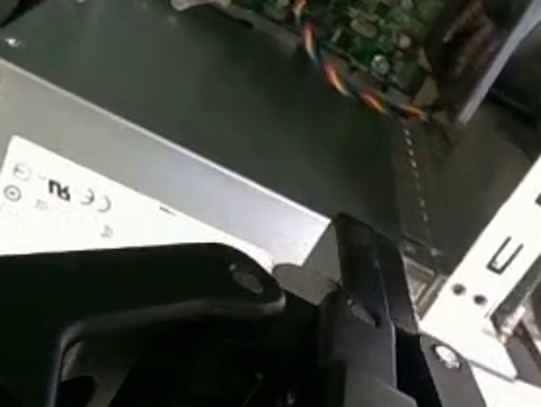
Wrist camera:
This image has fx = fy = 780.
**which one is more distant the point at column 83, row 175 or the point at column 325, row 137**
The more distant is the point at column 325, row 137.

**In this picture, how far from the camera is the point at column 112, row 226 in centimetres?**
Close to 22.6 centimetres.

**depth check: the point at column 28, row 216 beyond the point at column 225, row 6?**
no

